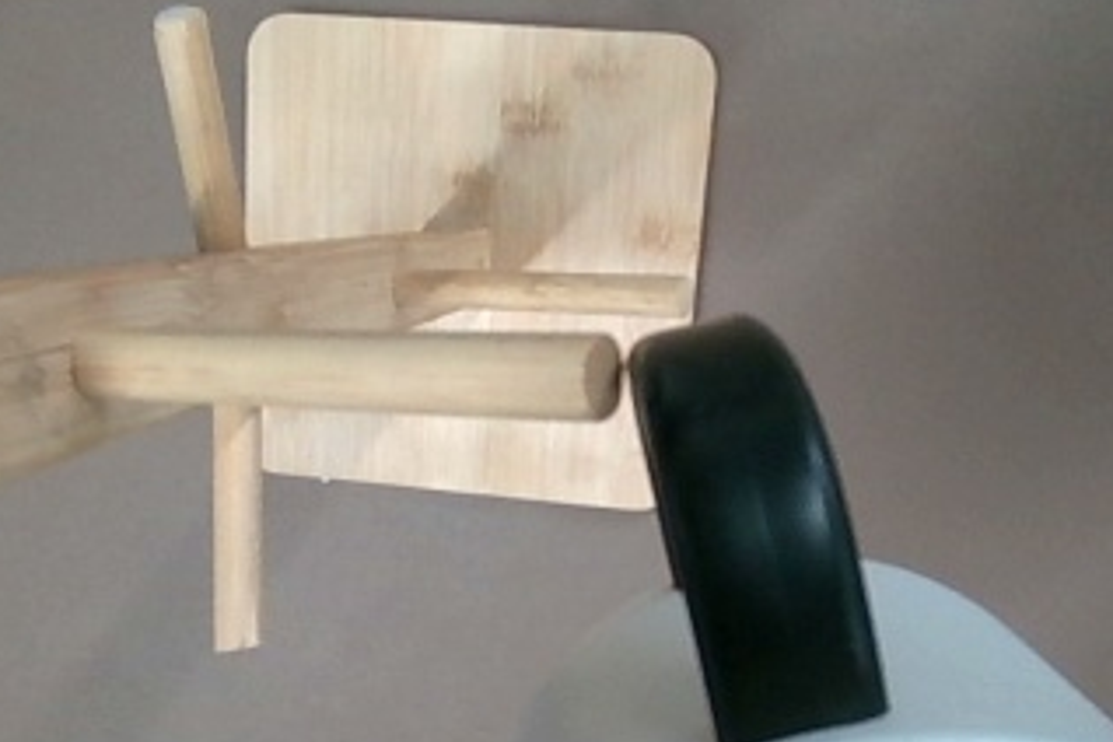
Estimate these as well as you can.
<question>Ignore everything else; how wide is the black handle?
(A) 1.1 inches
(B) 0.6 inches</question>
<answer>B</answer>
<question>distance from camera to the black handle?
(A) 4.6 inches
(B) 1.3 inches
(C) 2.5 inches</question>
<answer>A</answer>
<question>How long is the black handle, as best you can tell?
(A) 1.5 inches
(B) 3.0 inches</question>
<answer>A</answer>
